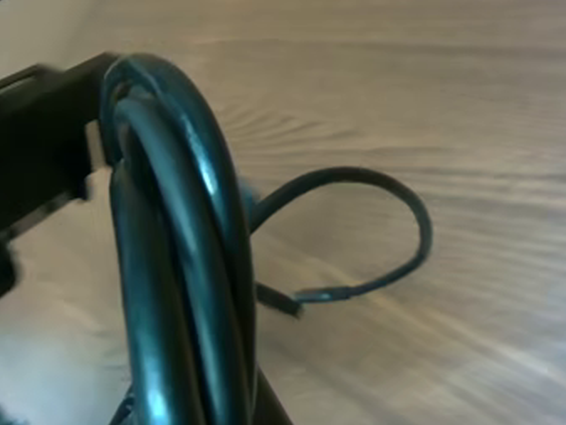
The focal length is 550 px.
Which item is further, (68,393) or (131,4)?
(131,4)

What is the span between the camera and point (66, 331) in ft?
2.059

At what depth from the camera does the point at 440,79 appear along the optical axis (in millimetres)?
461

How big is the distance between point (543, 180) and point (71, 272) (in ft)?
1.746

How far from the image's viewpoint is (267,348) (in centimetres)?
45.8

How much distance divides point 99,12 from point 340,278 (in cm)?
74.2

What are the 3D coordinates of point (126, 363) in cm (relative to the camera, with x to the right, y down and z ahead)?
(-15.9, 15.3, 54.7)

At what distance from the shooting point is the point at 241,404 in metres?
0.069

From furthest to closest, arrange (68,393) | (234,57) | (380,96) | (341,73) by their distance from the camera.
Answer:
(234,57) > (68,393) > (341,73) > (380,96)

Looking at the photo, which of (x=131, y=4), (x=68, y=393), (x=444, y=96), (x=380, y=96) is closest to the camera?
(x=444, y=96)

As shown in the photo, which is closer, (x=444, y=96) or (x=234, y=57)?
(x=444, y=96)

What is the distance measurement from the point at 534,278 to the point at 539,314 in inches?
0.92

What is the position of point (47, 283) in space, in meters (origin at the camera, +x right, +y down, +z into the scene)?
(-0.309, 0.093, 0.691)

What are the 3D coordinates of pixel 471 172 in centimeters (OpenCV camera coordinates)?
(13.6, -3.0, 41.7)

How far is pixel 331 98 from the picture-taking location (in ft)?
1.719

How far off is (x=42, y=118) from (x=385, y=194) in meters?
0.316

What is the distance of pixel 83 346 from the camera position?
597mm

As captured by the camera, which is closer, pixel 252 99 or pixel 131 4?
pixel 252 99

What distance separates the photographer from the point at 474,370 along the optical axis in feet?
1.197

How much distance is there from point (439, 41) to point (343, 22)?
4.57 inches

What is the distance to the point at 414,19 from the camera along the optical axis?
1.654ft

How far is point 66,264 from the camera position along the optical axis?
0.682m

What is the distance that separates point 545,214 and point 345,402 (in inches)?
7.34
